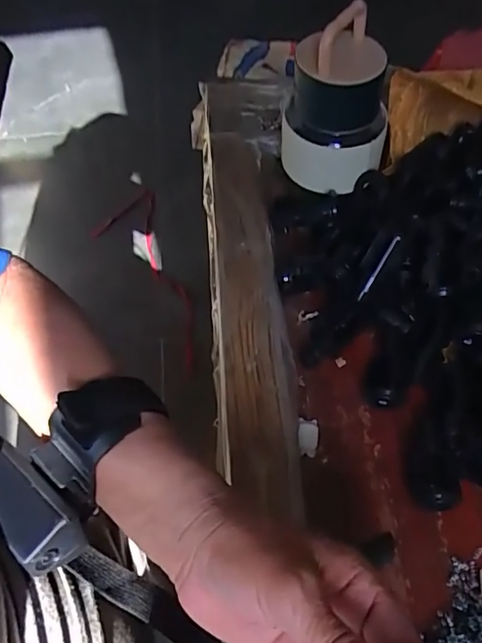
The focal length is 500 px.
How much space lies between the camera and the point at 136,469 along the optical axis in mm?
230

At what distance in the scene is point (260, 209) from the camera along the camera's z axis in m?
0.401

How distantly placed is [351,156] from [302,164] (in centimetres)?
3.7

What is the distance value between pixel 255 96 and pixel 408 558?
427mm

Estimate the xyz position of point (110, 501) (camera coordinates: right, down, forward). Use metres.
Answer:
(-0.062, 0.087, 0.241)

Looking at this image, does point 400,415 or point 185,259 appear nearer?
point 400,415

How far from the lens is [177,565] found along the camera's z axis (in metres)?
0.213

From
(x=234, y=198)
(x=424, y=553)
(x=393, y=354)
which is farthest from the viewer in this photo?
(x=234, y=198)

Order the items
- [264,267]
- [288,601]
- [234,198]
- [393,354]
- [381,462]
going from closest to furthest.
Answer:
[288,601]
[381,462]
[393,354]
[264,267]
[234,198]

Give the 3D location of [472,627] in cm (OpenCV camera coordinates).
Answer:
(12.1, 16.0, 23.4)

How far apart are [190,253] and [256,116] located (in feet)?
3.642

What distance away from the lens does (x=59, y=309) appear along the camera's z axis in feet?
0.921

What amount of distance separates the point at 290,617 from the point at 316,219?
0.287 metres

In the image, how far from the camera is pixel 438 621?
240 millimetres

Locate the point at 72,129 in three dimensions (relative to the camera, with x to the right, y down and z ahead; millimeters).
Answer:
(-569, -657, 1887)

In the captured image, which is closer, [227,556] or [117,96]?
[227,556]

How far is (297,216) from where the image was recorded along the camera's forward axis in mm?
395

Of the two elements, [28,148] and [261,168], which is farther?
[28,148]

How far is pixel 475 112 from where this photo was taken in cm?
42.3

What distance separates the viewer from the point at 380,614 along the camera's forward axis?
186 mm

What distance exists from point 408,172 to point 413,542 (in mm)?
277

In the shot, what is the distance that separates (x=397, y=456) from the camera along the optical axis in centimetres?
29.4

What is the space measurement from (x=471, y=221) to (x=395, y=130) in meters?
0.112
